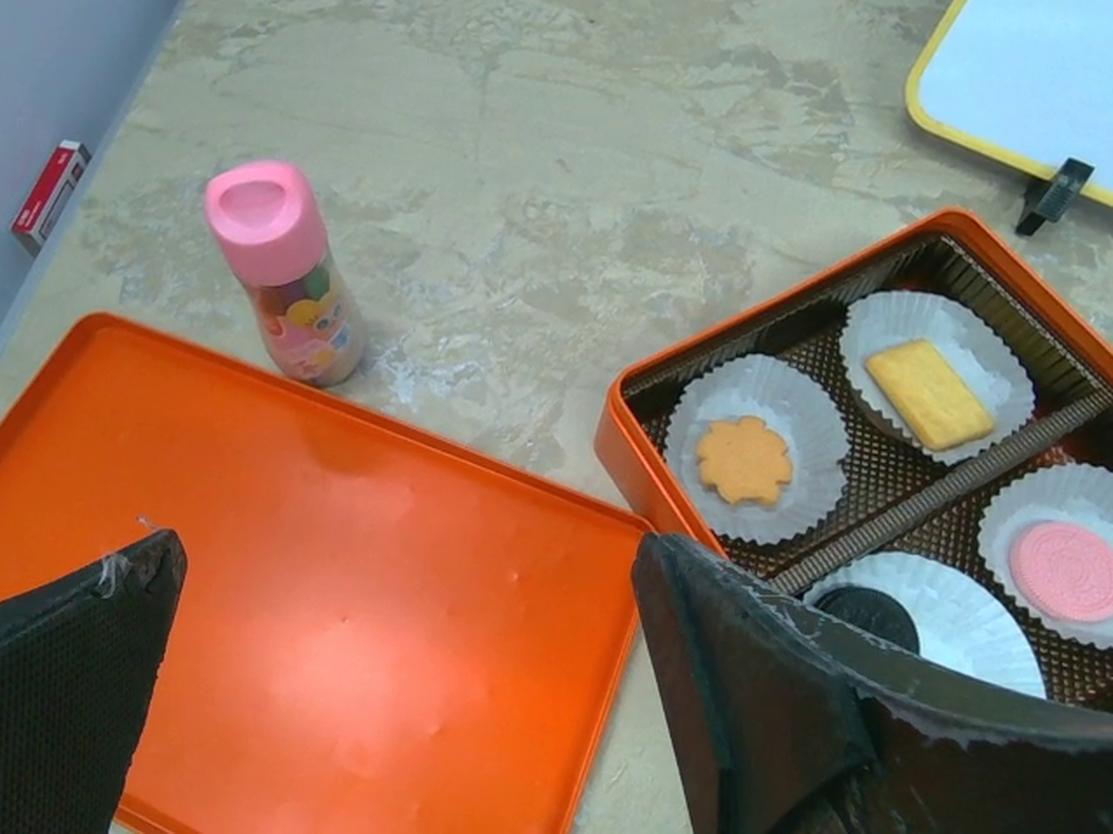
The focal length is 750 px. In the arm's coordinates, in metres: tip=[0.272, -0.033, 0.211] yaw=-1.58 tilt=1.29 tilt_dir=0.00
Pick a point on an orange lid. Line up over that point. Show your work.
Orange lid: pixel (405, 632)
Where the gripper would land: (466, 682)
Gap right in the image ≈ -0.027 m
Gap up in the image ≈ 0.022 m
Image right, in the arm's axes = (cos(yaw), sin(yaw)) = (cos(-1.58), sin(-1.58)) = (-0.009, -1.000)
Image up, in the arm's axes = (-sin(yaw), cos(yaw)) = (1.000, -0.009)
Move = gap right × image right + gap up × image up = -0.027 × (-0.009, -1.000) + 0.022 × (1.000, -0.009) = (0.022, 0.027) m
Goal = tip + move = (0.272, -0.033) + (0.022, 0.027) = (0.294, -0.006) m
Distance to move = √(0.022² + 0.027²) = 0.035 m
Lined up to begin with (within 0.02 m)? 0.035 ≥ 0.02, so no
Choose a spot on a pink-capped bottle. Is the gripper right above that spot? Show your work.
Pink-capped bottle: pixel (266, 224)
Where the gripper would land: (466, 682)
Gap right in the image ≈ -0.070 m
Gap up in the image ≈ 0.150 m
Image right, in the arm's axes = (cos(yaw), sin(yaw)) = (cos(-1.58), sin(-1.58)) = (-0.009, -1.000)
Image up, in the arm's axes = (-sin(yaw), cos(yaw)) = (1.000, -0.009)
Move = gap right × image right + gap up × image up = -0.070 × (-0.009, -1.000) + 0.150 × (1.000, -0.009) = (0.151, 0.069) m
Goal = tip + move = (0.272, -0.033) + (0.151, 0.069) = (0.423, 0.036) m
Distance to move = √(0.151² + 0.069²) = 0.166 m
Lined up (within 0.02 m)? 0.166 ≥ 0.02, so no
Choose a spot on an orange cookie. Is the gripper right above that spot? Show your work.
Orange cookie: pixel (744, 451)
Where the gripper would land: (466, 682)
Gap right in the image ≈ 0.129 m
Gap up in the image ≈ 0.097 m
Image right, in the arm's axes = (cos(yaw), sin(yaw)) = (cos(-1.58), sin(-1.58)) = (-0.009, -1.000)
Image up, in the arm's axes = (-sin(yaw), cos(yaw)) = (1.000, -0.009)
Move = gap right × image right + gap up × image up = 0.129 × (-0.009, -1.000) + 0.097 × (1.000, -0.009) = (0.096, -0.130) m
Goal = tip + move = (0.272, -0.033) + (0.096, -0.130) = (0.368, -0.163) m
Distance to move = √(0.096² + (-0.130)²) = 0.162 m
Lined up (within 0.02 m)? 0.162 ≥ 0.02, so no
